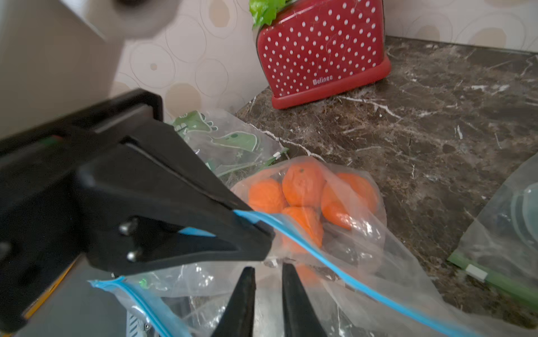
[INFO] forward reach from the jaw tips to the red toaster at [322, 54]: 38 cm.
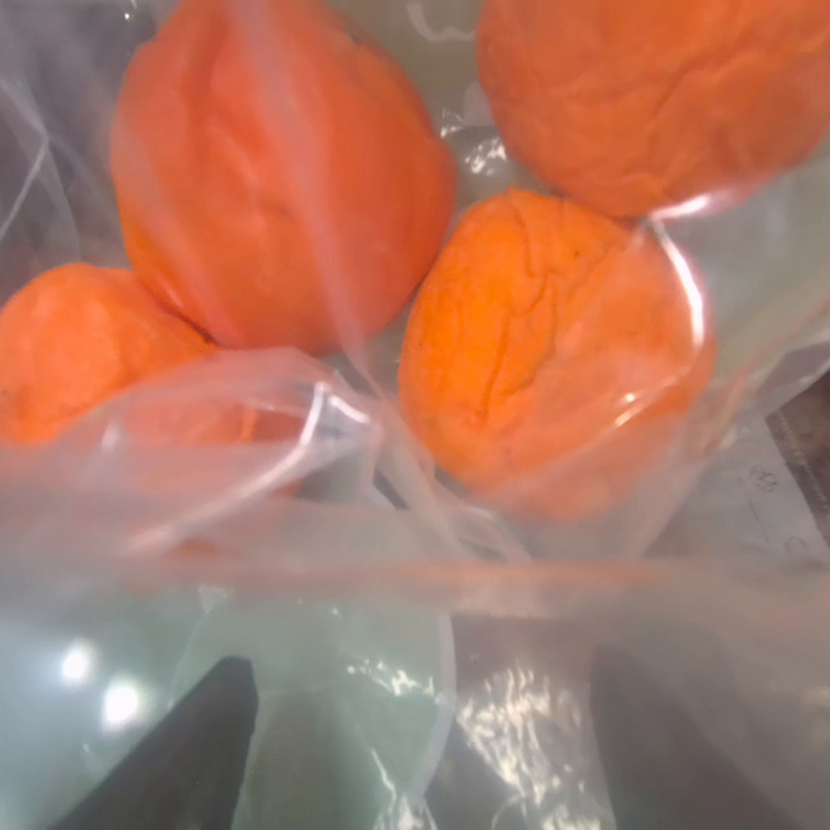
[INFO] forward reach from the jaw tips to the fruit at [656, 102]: 4 cm.
